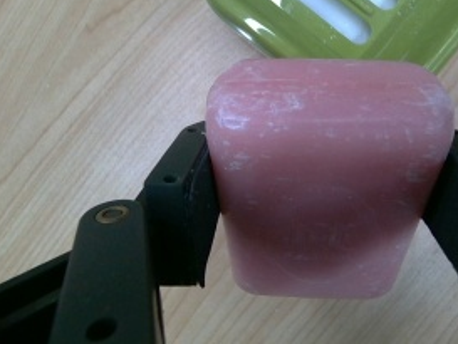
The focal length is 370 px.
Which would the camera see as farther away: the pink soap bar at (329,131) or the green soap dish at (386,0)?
The green soap dish

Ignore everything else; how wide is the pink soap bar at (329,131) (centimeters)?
5.0 cm

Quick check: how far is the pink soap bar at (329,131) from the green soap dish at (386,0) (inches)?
3.8 in

